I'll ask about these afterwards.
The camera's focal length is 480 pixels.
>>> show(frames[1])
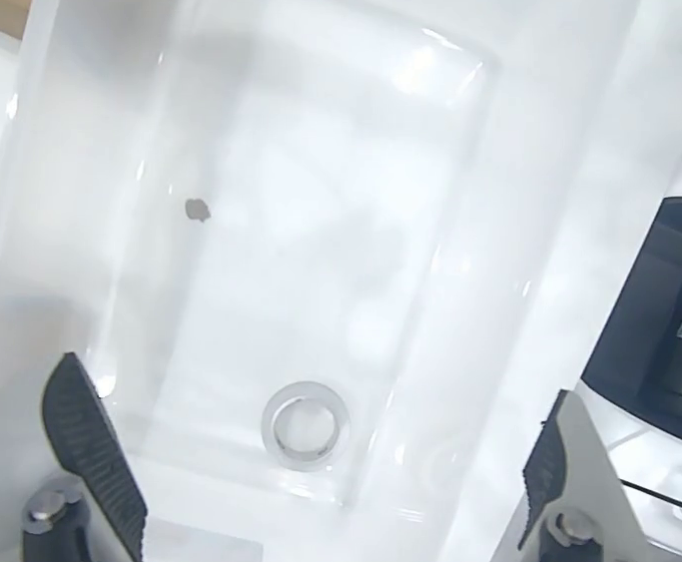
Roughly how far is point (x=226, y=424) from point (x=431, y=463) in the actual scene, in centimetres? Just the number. 12.5
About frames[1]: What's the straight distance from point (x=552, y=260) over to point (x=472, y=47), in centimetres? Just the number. 12.1
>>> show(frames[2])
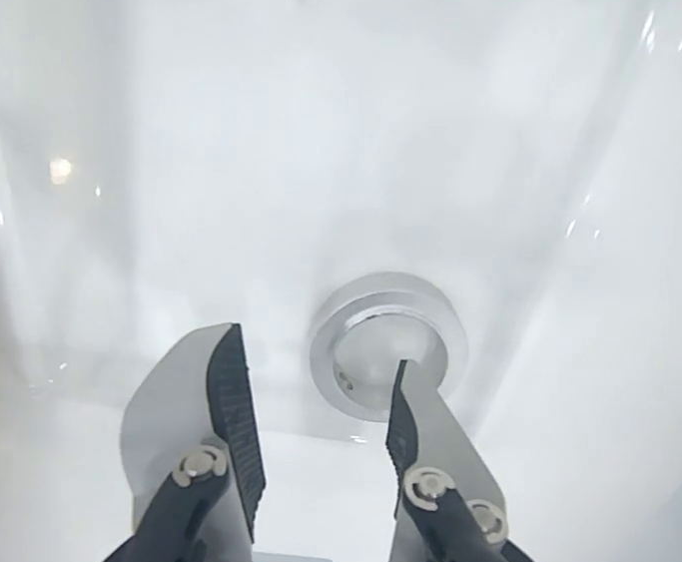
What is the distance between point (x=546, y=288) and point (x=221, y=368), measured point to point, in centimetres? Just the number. 10.6
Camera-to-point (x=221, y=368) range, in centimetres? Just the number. 11.3
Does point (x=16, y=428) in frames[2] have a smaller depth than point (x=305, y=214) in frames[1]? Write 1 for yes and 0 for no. 1
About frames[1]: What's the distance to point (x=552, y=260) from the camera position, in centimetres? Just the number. 28.6
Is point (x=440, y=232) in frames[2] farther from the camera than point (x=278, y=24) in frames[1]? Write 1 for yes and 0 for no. 0
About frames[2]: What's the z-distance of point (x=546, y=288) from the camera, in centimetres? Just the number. 15.9
